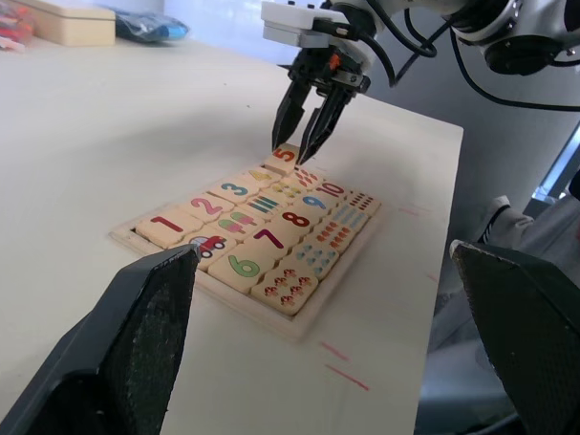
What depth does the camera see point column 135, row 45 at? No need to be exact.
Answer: 717 millimeters
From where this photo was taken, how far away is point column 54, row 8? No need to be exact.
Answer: 562 millimeters
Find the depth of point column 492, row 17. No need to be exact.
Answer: 335 millimeters
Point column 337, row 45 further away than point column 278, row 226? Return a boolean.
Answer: true
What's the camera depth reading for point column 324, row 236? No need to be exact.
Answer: 270 millimeters
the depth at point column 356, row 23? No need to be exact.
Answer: 321 millimeters
